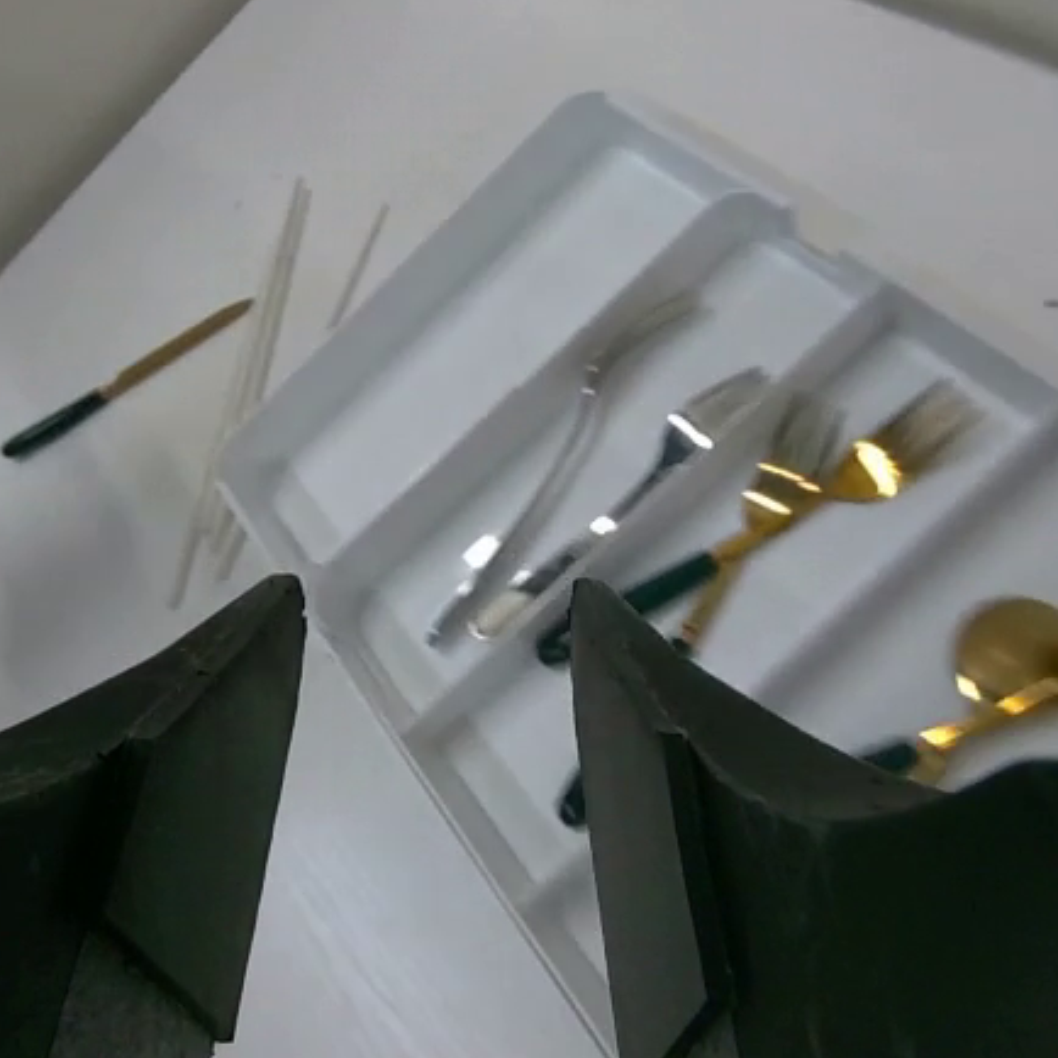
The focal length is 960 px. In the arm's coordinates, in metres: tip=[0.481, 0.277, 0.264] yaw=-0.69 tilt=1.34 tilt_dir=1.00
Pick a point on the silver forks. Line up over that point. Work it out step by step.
Silver forks: pixel (605, 362)
Going straight down, the gripper lands at: (753, 786)
Error right in the image ~ -0.043 m
Error up in the image ~ 0.185 m
Image right, in the arm's axes = (cos(yaw), sin(yaw)) = (cos(-0.69), sin(-0.69)) = (0.771, -0.637)
Image up, in the arm's axes = (-sin(yaw), cos(yaw)) = (0.637, 0.771)
Move = error right * image right + error up * image up = -0.043 * (0.771, -0.637) + 0.185 * (0.637, 0.771) = (0.085, 0.170) m
Goal = tip + move = (0.481, 0.277) + (0.085, 0.170) = (0.566, 0.447) m
Distance to move = sqrt(0.085**2 + 0.170**2) = 0.190 m
Lined up before the move (within 0.02 m)? 0.190 >= 0.02, so no
